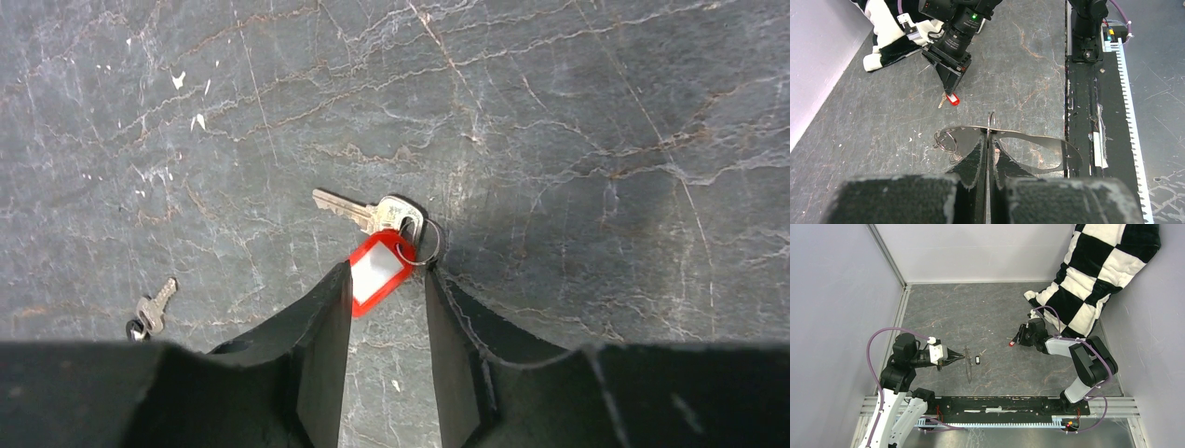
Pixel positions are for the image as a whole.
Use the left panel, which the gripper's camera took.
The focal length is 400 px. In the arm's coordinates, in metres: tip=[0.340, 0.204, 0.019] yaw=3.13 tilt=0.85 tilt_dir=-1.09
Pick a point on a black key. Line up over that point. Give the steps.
Black key: pixel (149, 312)
Spot straight below the gripper: (395, 268)
Offset right in the picture ≈ -0.181 m
Offset up in the picture ≈ -0.056 m
Picture right, in the arm's axes = (cos(yaw), sin(yaw)) = (cos(3.13), sin(3.13)) = (-1.000, 0.012)
Picture up, in the arm's axes = (-sin(yaw), cos(yaw)) = (-0.012, -1.000)
Move = offset right × picture right + offset up × picture up = -0.181 × (-1.000, 0.012) + (-0.056) × (-0.012, -1.000) = (0.182, 0.054) m
Goal = tip + move = (0.340, 0.204) + (0.182, 0.054) = (0.522, 0.258) m
Length of the move = √(0.182² + 0.054²) = 0.190 m
Lined up already (within 0.02 m)? 0.190 ≥ 0.02, so no
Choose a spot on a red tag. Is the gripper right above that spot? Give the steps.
Red tag: pixel (378, 269)
Spot straight below the gripper: (395, 268)
Offset right in the picture ≈ -0.007 m
Offset up in the picture ≈ -0.002 m
Picture right, in the arm's axes = (cos(yaw), sin(yaw)) = (cos(3.13), sin(3.13)) = (-1.000, 0.012)
Picture up, in the arm's axes = (-sin(yaw), cos(yaw)) = (-0.012, -1.000)
Move = offset right × picture right + offset up × picture up = -0.007 × (-1.000, 0.012) + (-0.002) × (-0.012, -1.000) = (0.007, 0.002) m
Goal = tip + move = (0.340, 0.204) + (0.007, 0.002) = (0.347, 0.206) m
Length of the move = √(0.007² + 0.002²) = 0.007 m
Lined up (within 0.02 m)? 0.007 < 0.02, so yes
